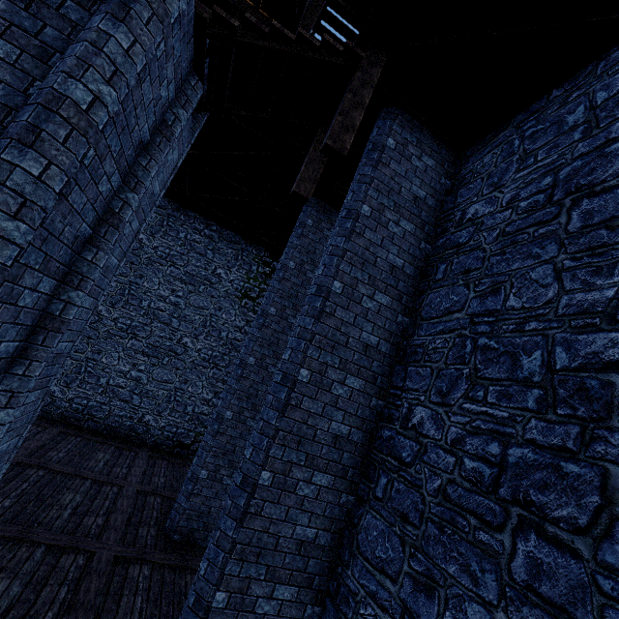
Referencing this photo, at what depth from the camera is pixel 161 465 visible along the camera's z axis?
36.8ft

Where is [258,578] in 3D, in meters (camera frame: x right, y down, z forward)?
(-0.68, 3.61, 4.14)

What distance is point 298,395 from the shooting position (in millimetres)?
4602

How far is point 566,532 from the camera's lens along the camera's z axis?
2.47m

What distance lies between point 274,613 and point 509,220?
20.8ft

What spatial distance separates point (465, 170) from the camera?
595 centimetres

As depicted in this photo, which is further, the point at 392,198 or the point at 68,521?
the point at 68,521

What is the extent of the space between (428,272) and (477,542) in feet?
12.9

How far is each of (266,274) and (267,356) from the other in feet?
24.1

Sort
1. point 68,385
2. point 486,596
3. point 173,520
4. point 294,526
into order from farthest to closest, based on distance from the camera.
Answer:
point 68,385
point 173,520
point 294,526
point 486,596

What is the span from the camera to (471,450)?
3.46 metres

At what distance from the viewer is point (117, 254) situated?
16.8ft

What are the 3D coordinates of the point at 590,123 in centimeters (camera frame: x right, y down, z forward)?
(354, -235, 390)

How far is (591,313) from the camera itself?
2973 millimetres

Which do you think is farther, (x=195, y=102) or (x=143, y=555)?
(x=143, y=555)

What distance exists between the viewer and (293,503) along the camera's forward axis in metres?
4.42

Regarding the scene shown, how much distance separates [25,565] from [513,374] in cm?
808

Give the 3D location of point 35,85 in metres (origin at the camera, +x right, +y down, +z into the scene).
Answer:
(-2.57, -2.10, 2.90)

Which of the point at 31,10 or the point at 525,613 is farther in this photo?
the point at 31,10

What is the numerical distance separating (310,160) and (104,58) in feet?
12.3

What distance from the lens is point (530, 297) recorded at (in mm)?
3613

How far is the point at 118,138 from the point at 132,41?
92cm

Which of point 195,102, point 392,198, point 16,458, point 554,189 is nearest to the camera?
point 554,189
